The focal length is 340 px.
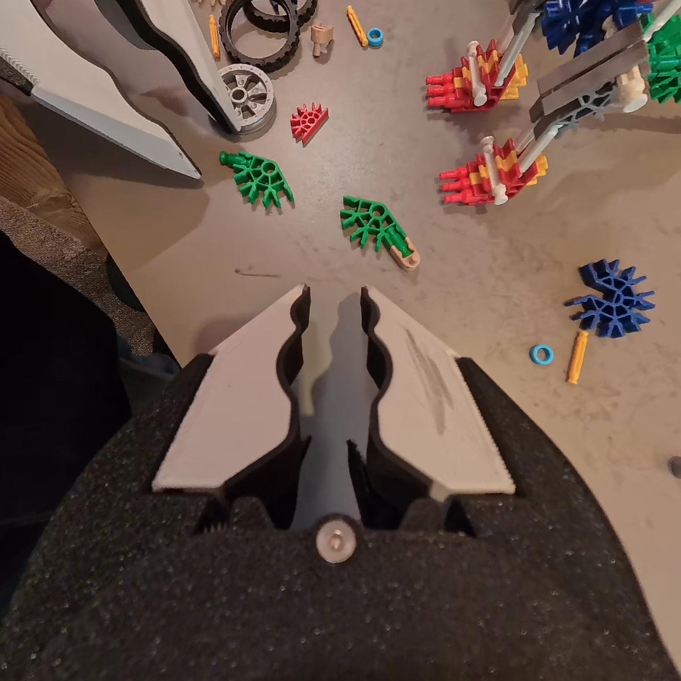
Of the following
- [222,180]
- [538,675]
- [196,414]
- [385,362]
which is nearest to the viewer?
[538,675]

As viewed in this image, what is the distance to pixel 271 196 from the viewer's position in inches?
6.84

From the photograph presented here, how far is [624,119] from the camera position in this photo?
0.580 feet

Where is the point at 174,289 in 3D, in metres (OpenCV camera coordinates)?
(-0.084, -0.027, 0.170)

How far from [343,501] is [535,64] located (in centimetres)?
25.3

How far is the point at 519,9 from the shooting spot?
13.3 cm

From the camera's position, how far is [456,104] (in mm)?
174

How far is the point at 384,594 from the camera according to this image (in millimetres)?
48

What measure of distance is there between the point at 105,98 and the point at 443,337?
17.5 centimetres

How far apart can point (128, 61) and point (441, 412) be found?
0.252 meters

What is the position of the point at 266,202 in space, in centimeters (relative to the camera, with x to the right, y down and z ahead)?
(-3.8, -7.2, 17.2)

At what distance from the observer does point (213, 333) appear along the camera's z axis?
0.167 metres

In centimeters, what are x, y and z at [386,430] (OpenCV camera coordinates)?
(1.0, 1.9, 7.5)

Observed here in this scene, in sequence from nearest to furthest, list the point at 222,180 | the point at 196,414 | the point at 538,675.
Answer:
1. the point at 538,675
2. the point at 196,414
3. the point at 222,180

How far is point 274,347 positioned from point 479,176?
138 millimetres

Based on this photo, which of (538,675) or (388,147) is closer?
(538,675)

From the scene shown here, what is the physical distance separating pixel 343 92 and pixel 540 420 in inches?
7.84

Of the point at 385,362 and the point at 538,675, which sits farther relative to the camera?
the point at 385,362

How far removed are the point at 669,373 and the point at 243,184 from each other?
0.230 meters

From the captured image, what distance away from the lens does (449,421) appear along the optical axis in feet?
0.253

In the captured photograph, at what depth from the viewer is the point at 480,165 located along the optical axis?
0.159 metres

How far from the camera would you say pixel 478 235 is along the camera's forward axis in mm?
171
